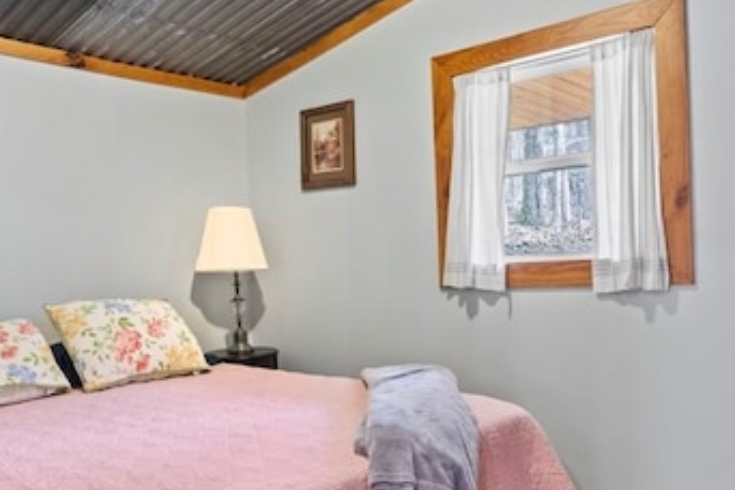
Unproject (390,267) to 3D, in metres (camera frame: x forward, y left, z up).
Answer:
(3.45, -0.11, -0.11)

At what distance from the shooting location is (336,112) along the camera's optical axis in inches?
143

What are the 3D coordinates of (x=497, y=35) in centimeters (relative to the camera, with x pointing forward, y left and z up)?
(305, -56, 91)

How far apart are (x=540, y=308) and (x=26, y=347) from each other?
6.81 ft

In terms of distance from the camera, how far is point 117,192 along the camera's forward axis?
3.54m

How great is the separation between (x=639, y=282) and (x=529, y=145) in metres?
0.76

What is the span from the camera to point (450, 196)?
10.4ft

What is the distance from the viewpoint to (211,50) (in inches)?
143

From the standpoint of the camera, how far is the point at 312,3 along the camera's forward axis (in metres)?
3.30

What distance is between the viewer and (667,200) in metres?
2.60

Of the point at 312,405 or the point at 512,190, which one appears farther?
the point at 512,190

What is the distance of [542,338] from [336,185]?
134 centimetres

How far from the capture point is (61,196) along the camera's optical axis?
130 inches

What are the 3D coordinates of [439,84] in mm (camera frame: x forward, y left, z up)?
(3231, -331, 735)

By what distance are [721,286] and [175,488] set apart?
1999mm

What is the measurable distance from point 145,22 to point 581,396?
8.35ft

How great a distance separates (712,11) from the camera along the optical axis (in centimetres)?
253

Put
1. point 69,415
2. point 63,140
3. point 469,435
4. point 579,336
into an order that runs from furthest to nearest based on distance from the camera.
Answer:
point 63,140, point 579,336, point 69,415, point 469,435

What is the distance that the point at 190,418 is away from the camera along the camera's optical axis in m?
2.20

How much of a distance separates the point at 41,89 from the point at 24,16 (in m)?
0.37

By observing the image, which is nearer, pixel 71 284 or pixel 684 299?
pixel 684 299

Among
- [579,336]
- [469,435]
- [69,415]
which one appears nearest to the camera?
[469,435]

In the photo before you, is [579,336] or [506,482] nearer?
[506,482]
